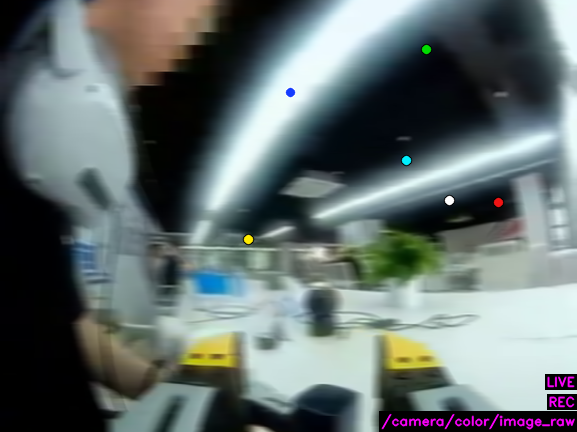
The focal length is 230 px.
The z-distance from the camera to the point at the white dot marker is three hundred eighty-six centimetres.
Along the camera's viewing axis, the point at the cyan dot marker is three hundred sixteen centimetres out.
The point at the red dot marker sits three hundred twenty-one centimetres from the camera.
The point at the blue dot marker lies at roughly two hundred six centimetres from the camera.
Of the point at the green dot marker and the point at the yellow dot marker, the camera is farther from the point at the yellow dot marker.
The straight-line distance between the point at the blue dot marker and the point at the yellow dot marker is four hundred thirteen centimetres.
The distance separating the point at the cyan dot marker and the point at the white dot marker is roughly one hundred seventy-six centimetres.
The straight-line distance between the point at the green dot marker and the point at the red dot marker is three hundred eighty-seven centimetres.
